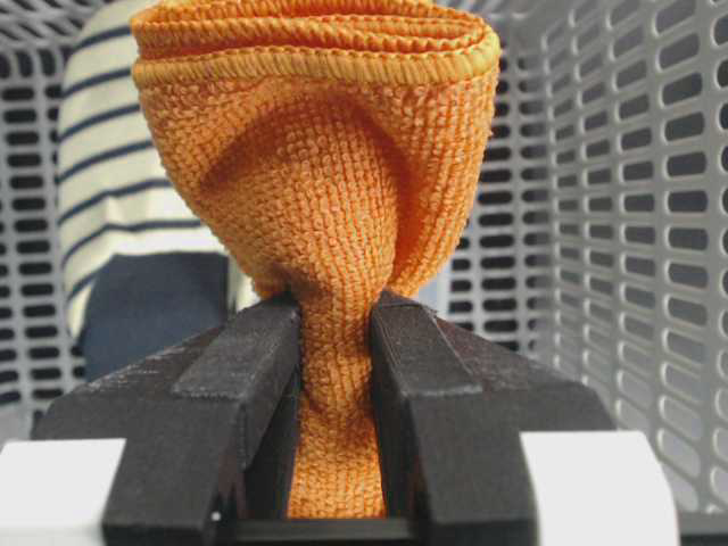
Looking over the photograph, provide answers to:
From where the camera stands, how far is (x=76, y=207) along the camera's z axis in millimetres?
363

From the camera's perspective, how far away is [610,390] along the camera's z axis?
0.38m

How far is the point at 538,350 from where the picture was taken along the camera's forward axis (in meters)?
0.47

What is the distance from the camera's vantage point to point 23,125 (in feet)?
1.56

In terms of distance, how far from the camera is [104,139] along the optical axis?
1.176ft

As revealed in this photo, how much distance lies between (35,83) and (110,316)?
0.677ft

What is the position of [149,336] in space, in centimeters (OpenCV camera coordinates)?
(-10.1, 3.4, 36.2)

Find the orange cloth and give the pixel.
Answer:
(323, 172)

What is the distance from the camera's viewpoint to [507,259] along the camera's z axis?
0.48m

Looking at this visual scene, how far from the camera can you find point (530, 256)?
1.554ft

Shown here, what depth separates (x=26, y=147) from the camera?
0.47 meters

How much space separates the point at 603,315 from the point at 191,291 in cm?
22.2

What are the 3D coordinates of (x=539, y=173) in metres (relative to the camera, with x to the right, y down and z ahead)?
(0.120, -0.060, 0.458)

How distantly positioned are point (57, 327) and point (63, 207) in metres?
0.12

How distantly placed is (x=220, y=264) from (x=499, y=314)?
0.20 meters
